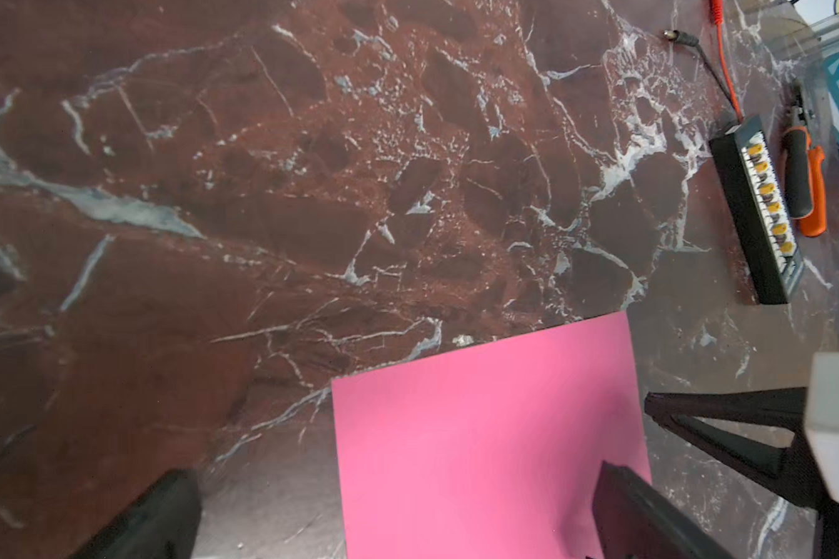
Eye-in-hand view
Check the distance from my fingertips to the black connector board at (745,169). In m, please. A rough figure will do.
0.39 m
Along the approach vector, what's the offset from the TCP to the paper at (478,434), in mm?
65 mm
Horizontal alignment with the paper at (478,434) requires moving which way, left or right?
right
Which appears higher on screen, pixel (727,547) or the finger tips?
the finger tips
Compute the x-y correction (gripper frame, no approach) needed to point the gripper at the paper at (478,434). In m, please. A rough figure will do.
right: 0.04 m; down: 0.06 m
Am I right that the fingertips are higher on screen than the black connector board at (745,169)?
no
